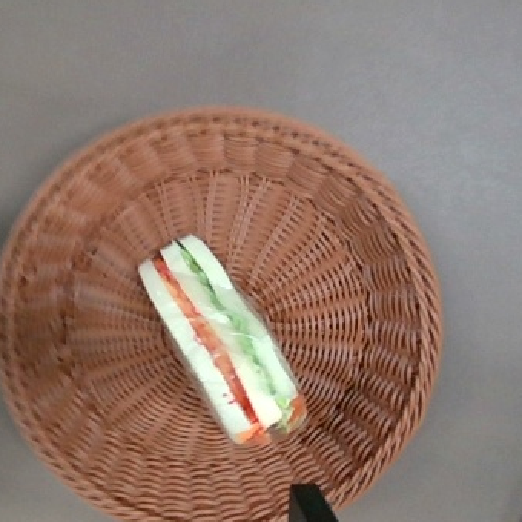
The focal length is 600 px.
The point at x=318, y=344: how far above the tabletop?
roughly 18 millimeters
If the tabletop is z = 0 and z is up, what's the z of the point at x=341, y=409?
roughly 15 millimeters
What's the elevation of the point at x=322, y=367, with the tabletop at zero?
roughly 18 millimeters
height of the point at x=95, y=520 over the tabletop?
roughly 0 millimeters
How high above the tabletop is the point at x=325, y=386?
roughly 16 millimeters
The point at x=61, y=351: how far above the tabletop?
roughly 15 millimeters
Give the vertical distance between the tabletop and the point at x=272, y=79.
roughly 0 millimeters
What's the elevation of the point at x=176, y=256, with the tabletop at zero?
roughly 34 millimeters
